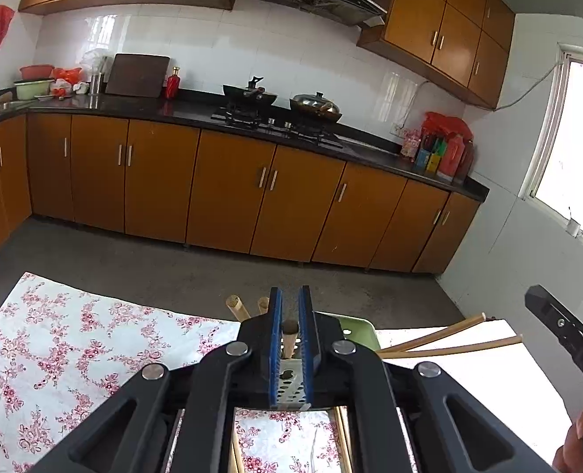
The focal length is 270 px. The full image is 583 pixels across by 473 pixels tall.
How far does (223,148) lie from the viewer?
48.13 inches

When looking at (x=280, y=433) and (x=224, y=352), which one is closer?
(x=224, y=352)

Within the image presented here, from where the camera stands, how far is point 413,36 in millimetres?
1186

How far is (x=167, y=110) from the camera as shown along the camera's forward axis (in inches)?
47.22

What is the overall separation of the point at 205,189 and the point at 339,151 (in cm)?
71.1

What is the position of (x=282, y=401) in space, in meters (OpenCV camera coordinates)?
(-0.011, 0.204, 0.293)

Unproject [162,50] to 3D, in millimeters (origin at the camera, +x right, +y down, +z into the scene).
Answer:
(-840, -1200, 1325)

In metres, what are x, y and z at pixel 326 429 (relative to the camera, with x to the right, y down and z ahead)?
(0.046, 0.258, 0.296)

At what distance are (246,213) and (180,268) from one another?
0.47 metres

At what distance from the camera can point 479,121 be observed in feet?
5.45

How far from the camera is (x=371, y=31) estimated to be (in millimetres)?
1305

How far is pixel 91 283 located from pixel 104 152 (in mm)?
663

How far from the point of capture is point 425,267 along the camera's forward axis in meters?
1.88

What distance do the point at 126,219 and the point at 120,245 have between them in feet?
0.54

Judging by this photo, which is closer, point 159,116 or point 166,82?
point 159,116

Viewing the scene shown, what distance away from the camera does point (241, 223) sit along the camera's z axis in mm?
1456

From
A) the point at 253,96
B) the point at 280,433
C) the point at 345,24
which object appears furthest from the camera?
the point at 345,24

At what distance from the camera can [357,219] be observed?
1.56 m

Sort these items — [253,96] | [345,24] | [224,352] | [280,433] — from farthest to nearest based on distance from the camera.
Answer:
[345,24] → [253,96] → [280,433] → [224,352]

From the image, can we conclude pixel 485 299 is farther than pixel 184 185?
Yes

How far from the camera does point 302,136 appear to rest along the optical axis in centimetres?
136.6

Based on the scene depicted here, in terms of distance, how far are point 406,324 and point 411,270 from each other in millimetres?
504

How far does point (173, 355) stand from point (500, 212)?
2.01 m
